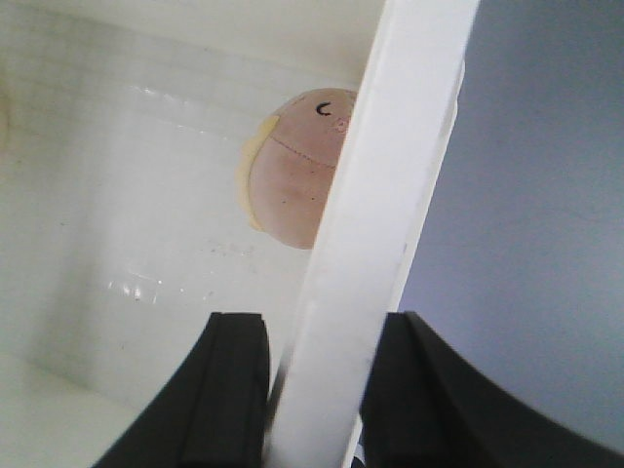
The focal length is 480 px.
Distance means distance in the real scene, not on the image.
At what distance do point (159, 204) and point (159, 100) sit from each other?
7.3 centimetres

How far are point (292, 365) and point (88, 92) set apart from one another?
33.8 cm

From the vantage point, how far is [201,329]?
1.121 feet

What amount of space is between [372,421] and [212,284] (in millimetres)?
242

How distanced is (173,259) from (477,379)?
276 mm

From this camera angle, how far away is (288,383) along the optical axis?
8.7 centimetres

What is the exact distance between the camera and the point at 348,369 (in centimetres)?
8.7

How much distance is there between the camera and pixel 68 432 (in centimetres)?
31.9

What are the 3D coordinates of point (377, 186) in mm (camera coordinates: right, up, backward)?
(12, 6, -89)

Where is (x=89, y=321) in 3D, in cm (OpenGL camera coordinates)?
(-16.0, -7.4, -34.9)

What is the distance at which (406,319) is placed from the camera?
0.357 feet

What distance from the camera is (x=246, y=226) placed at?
0.302m

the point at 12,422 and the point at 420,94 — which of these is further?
the point at 12,422

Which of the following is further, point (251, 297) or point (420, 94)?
point (251, 297)

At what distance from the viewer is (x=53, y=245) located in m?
0.366

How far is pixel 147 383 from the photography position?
0.337 m

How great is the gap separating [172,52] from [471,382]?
0.310m

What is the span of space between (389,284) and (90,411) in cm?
32.7

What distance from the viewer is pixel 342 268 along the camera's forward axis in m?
0.089

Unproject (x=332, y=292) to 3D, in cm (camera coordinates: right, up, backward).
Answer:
(0.4, -1.4, -8.8)

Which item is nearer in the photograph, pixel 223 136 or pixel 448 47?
pixel 448 47
